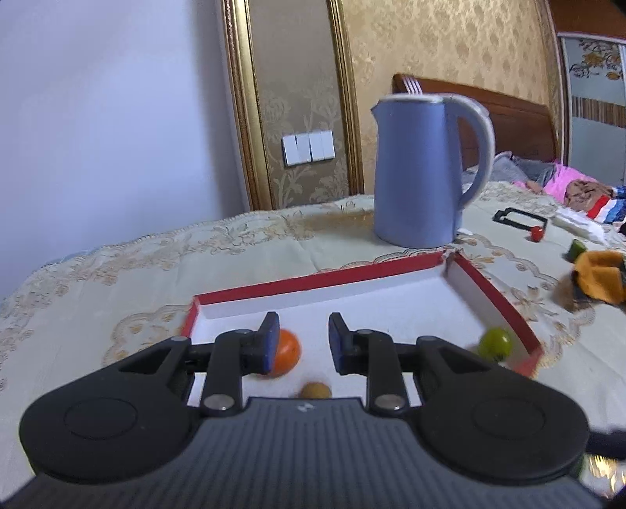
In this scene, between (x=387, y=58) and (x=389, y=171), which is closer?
(x=389, y=171)

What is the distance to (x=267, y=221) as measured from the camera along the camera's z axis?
60.0cm

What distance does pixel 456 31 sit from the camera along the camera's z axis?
1.02m

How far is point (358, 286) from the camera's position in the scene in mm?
335

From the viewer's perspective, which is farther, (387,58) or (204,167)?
(387,58)

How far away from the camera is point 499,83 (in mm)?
1262

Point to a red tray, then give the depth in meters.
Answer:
(493, 292), 0.262 meters

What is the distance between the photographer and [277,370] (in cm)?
23.4

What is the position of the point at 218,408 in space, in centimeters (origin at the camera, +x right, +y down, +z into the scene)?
(-2.0, 3.7, 5.8)

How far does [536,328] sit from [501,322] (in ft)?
0.18

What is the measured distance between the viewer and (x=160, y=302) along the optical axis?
36.8cm

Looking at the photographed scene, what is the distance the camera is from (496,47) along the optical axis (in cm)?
117.0

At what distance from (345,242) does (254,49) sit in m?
0.66

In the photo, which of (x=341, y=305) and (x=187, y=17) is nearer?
(x=341, y=305)

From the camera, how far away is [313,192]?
3.130 ft

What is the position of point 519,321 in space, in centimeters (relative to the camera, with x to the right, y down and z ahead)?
(20.4, 7.0, 21.7)

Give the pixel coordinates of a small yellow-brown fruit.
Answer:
(315, 390)

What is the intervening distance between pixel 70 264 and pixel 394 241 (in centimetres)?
69.9

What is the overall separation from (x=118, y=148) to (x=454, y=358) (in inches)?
37.45

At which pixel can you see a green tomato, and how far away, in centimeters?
(495,343), 20.5 centimeters
